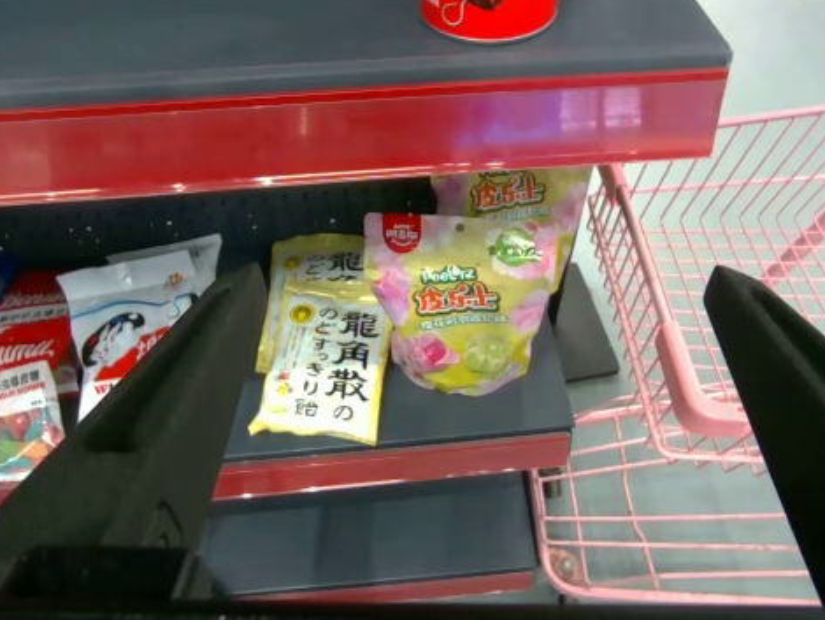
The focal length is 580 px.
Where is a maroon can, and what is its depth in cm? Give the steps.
Location: (481, 14)
Edges: (423, 15), (555, 15)
Size in the image = 555 − 423 = 132 px
Physical size ≈ 6.2 cm
Distance = focal length × physical size ÷ size in the image = 580 × 6.2 ÷ 132 = 27.2 cm
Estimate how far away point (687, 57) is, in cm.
26.7
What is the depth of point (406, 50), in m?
0.260
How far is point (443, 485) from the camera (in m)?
0.946
